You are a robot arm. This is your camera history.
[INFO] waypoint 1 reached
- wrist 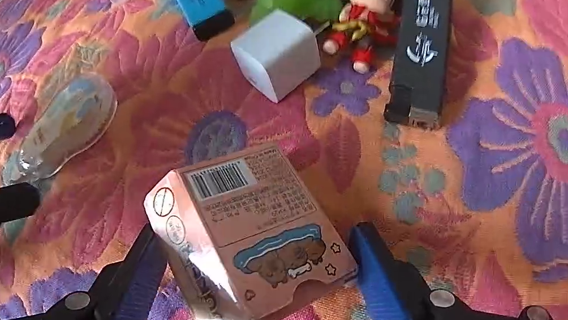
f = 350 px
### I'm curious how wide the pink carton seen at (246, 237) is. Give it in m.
0.050m

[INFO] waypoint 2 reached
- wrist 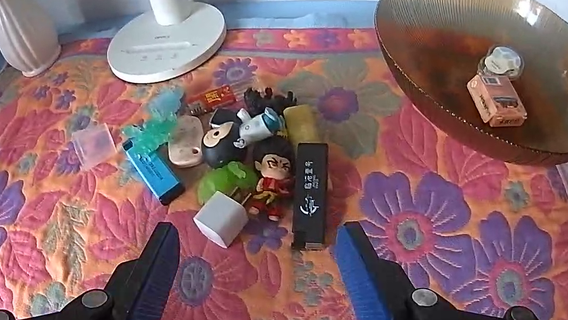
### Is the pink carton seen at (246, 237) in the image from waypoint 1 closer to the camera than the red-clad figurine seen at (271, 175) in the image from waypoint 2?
yes

